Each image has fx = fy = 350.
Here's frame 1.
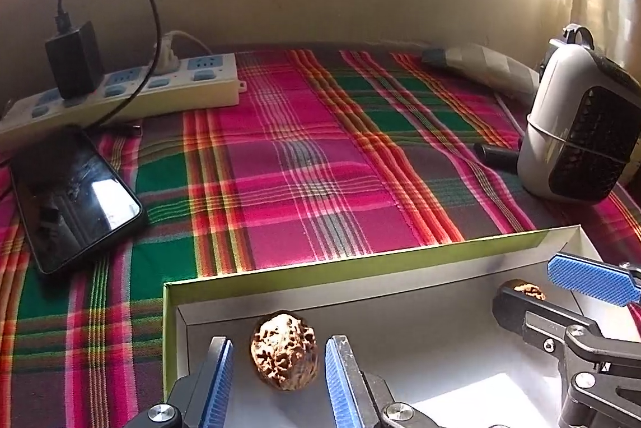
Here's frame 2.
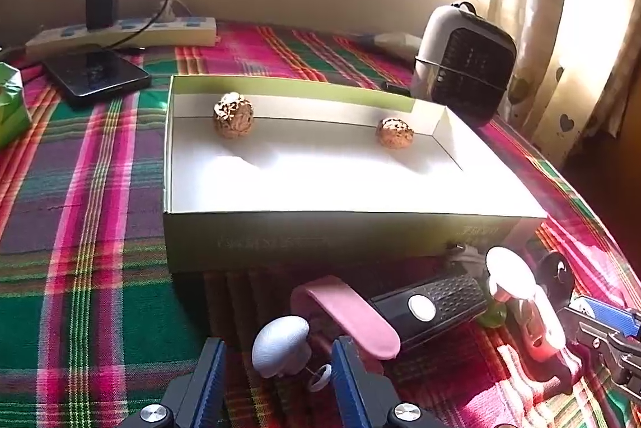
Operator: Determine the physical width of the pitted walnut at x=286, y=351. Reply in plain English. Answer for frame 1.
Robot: 0.025 metres, roughly.
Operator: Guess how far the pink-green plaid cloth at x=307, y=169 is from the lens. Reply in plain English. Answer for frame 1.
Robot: Estimated at 0.226 metres.
